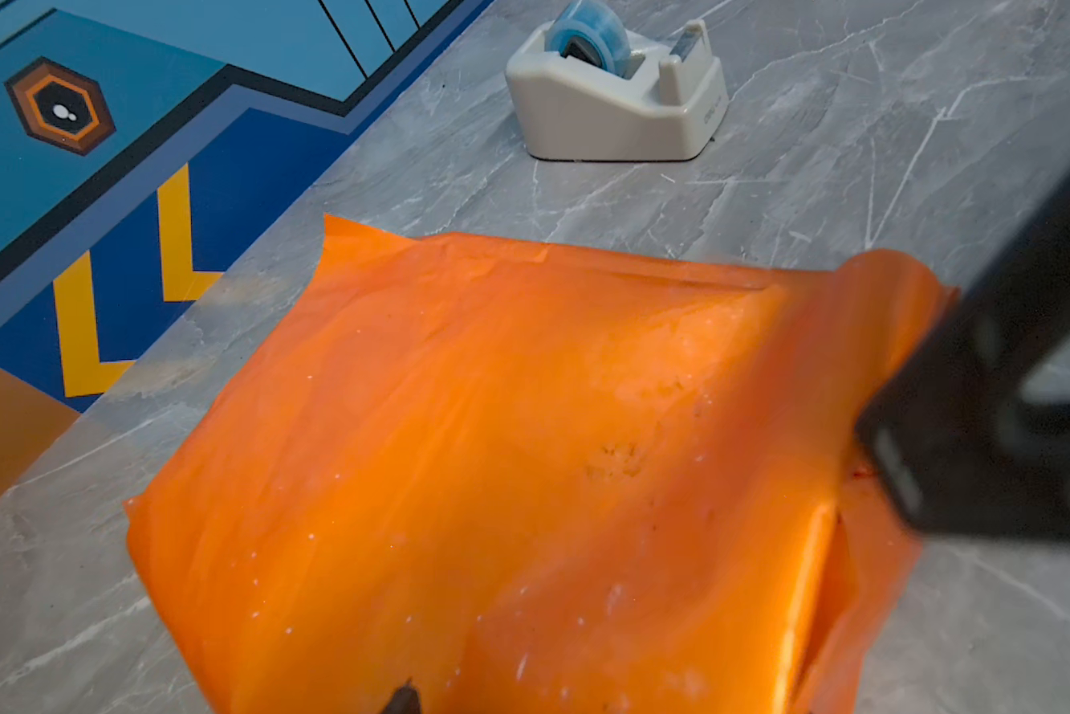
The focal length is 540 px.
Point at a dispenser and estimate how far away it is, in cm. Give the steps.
Pixel: (620, 107)
Opposite edges: (506, 79), (724, 79)
Apparent size = 724 − 506 = 218 px
Physical size ≈ 12.0 cm
Distance = focal length × physical size ÷ apparent size = 540 × 12.0 ÷ 218 = 29.7 cm
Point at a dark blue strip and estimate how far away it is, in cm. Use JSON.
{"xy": [127, 299], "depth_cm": 37.1}
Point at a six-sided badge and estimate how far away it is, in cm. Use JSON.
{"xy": [63, 107], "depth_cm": 32.4}
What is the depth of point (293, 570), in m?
0.12
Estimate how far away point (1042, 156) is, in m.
0.22
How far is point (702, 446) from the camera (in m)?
0.10
